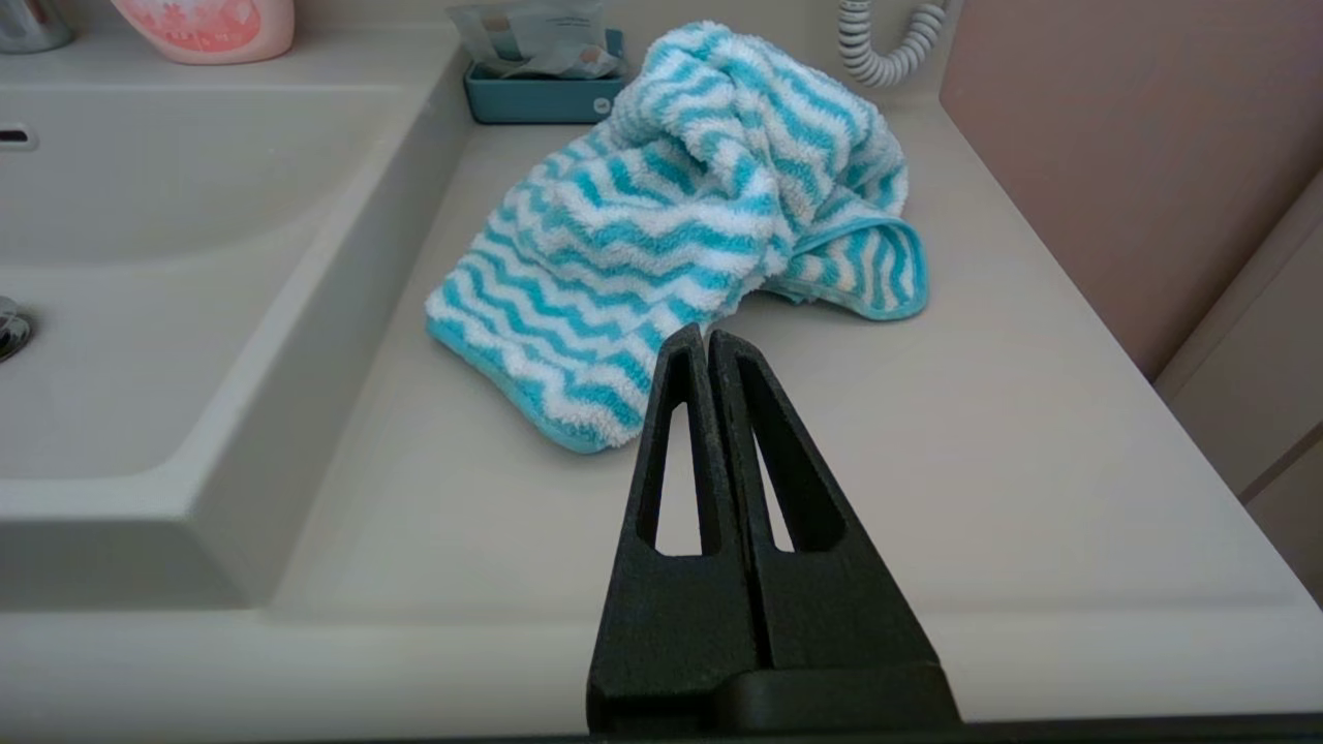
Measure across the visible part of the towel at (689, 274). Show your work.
Physical span ≈ 20.8 cm
Edge pixels: (538, 428), (862, 100)
Apparent span = √((862 − 538)² + (428 − 100)²) = 461 px
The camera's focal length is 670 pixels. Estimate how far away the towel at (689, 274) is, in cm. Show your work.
Depth = focal length × physical span / apparent span = 670 × 20.8 / 461 = 30.2 cm
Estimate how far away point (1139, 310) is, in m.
0.64
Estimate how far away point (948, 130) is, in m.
0.48
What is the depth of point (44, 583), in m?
0.22
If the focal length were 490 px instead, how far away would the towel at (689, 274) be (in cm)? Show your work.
Depth = focal length × physical span / apparent span = 490 × 20.8 / 461 = 22.1 cm
